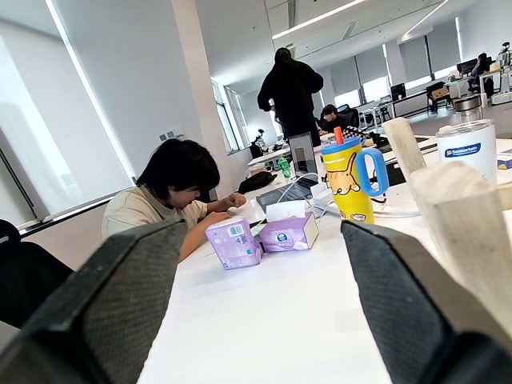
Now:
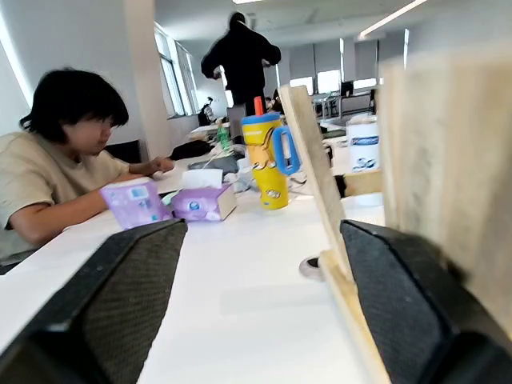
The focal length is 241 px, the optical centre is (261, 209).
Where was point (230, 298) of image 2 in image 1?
[351, 330]
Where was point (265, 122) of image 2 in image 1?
[346, 150]
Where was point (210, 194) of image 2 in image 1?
[296, 224]
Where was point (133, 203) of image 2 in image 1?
[231, 240]
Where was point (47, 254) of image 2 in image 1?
hidden
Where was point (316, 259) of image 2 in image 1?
hidden
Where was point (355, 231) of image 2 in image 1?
on the gripper
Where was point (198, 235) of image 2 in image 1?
[292, 265]
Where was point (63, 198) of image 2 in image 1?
hidden
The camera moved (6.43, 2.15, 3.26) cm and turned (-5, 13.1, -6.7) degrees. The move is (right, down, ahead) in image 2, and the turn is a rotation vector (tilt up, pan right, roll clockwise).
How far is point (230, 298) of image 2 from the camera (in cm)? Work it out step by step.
In image 1: (351, 330)
Lens distortion: small
Corrected for the turn = (351, 330) rotated by (5, -13.1, 6.7) degrees = (278, 305)
Shift in x = 278 - 230 = 48 px
Pixels from centre = 278 - 261 = 17 px
Depth = (focal length × move right - pixels from centre × move ahead) / shift = (241 × 6.43 - 17 × 3.26) / 48 = (1549.63 - 55.42) / 48 = 1494.21 / 48 = 31.1 cm
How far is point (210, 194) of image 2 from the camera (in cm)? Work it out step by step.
In image 1: (296, 224)
Lens distortion: small
Corrected for the turn = (296, 224) rotated by (5, -13.1, 6.7) degrees = (240, 204)
Shift in x = 240 - 210 = 30 px
Pixels from centre = 240 - 261 = -21 px
Depth = (focal length × move right - pixels from centre × move ahead) / shift = (241 × 6.43 - (-21) × 3.26) / 30 = (1549.63 - (-68.46)) / 30 = 1618.09 / 30 = 53.9 cm
